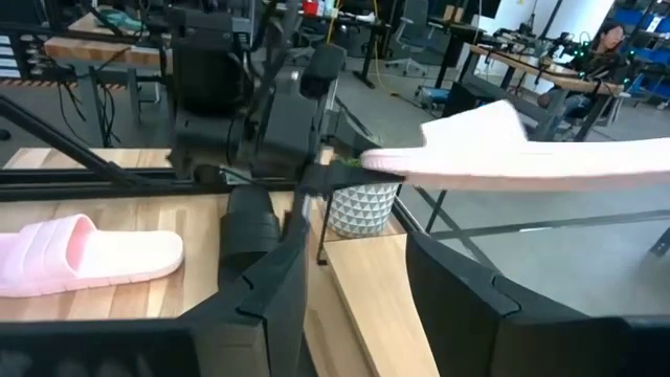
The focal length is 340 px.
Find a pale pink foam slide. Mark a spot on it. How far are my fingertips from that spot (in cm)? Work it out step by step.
Where the fingertips would meet: at (366, 244), depth ~ 10.9 cm
Pale pink foam slide: at (61, 257), depth ~ 42.1 cm
Ahead = object depth - fingertip depth = 42.1 - 10.9 = 31.2 cm
Right of the fingertips ~ -34.9 cm
Down from the fingertips ~ 6.9 cm
Total distance = sqrt(ahead**2 + right**2 + down**2) = sqrt(31.2**2 + (-34.9)**2 + 6.9**2) = 47.3 cm
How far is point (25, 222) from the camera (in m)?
0.523
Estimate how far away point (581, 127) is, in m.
3.356
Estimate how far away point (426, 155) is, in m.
0.289
